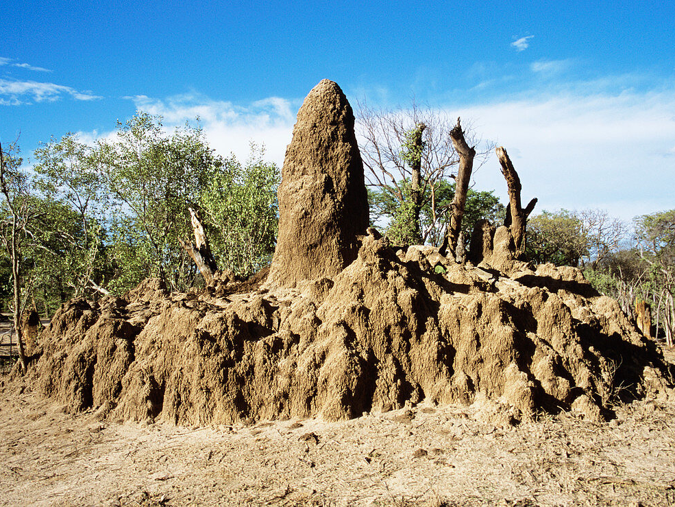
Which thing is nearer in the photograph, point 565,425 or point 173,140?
point 565,425

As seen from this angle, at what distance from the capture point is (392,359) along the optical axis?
5024mm

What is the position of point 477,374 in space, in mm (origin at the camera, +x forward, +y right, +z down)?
(4962, 1527, 1324)

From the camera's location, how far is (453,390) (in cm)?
485

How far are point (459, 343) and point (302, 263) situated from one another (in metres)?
2.47

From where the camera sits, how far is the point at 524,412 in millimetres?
4498

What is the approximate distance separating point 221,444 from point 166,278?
9022mm

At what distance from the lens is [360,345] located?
5051mm

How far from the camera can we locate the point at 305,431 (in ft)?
14.8

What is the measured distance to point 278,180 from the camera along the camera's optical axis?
14.3 meters

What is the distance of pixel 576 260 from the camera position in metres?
26.3

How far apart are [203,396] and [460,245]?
841 cm

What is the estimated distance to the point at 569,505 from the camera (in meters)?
3.16

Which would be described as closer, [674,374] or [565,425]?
[565,425]

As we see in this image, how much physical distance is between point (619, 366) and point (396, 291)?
271cm

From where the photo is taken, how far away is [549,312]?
5349mm

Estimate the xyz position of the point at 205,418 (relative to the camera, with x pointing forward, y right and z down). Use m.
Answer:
(4.89, -1.40, 1.76)

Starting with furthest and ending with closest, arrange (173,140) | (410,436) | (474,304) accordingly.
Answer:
(173,140) > (474,304) > (410,436)

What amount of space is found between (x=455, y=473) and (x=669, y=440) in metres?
2.25

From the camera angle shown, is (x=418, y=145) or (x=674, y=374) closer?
(x=674, y=374)

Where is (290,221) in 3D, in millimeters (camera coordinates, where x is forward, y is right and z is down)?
(6464, -666, -455)

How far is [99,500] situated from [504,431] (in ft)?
11.4

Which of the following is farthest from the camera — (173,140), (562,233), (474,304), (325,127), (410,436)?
(562,233)
